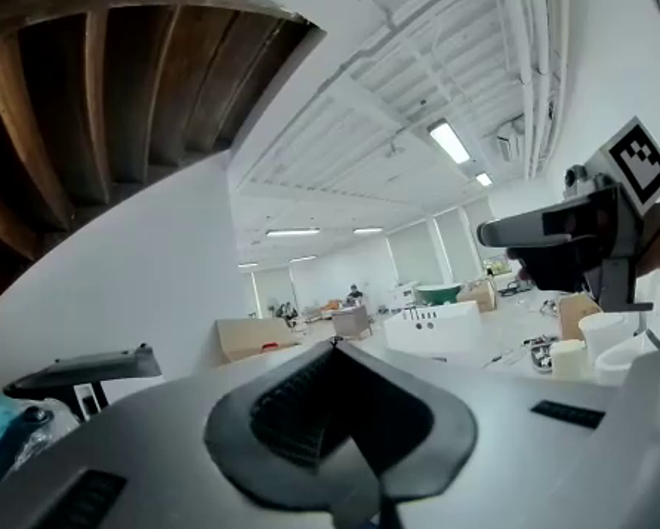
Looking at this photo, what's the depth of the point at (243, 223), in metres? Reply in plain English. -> That's 3.77 meters.
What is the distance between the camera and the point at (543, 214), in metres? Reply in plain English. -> Estimated at 0.12 meters.
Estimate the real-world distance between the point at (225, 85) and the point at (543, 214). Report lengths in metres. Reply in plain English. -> Looks like 1.46 meters.
